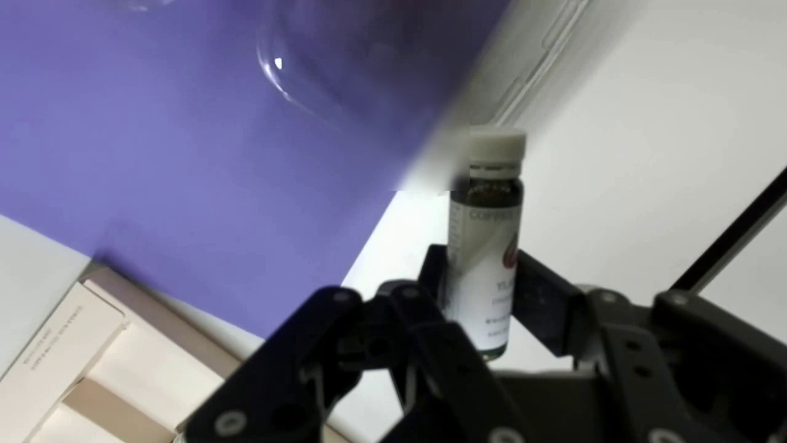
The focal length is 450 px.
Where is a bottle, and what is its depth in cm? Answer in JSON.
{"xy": [484, 216], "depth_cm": 14.3}
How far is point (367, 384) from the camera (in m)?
0.122
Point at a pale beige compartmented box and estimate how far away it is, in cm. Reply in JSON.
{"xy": [115, 371], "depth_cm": 31.8}
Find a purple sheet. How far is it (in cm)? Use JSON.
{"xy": [217, 186], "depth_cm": 27.6}
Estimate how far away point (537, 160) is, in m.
0.273
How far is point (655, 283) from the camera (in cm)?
30.2
